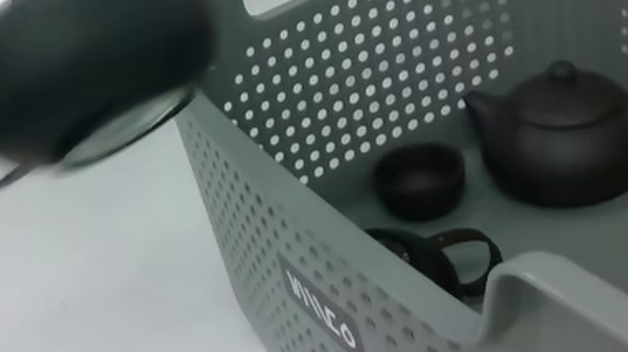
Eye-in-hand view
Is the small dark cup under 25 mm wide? No.
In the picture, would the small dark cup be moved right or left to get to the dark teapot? Right.
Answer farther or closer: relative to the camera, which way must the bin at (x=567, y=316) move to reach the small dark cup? Farther.
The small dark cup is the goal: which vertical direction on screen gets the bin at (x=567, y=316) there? Up.
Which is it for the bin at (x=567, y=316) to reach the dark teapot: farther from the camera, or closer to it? Farther.
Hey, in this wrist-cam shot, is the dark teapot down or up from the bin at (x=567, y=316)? Up.
